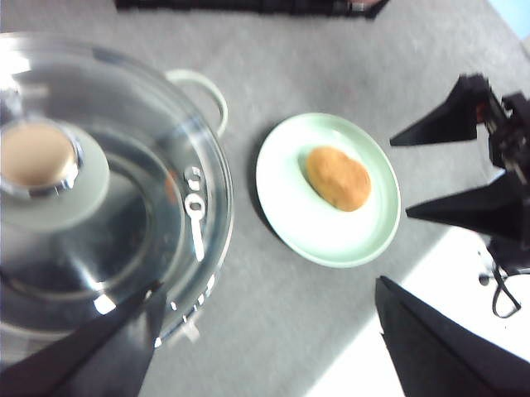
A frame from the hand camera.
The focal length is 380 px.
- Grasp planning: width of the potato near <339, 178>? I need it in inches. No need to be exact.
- about 2 inches
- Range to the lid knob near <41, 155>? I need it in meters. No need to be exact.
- about 0.21 meters
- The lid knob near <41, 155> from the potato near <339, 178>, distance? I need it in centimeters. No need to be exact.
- about 33 centimeters
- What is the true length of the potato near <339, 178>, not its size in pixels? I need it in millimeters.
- about 89 millimeters
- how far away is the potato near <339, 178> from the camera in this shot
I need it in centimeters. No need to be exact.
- about 46 centimeters
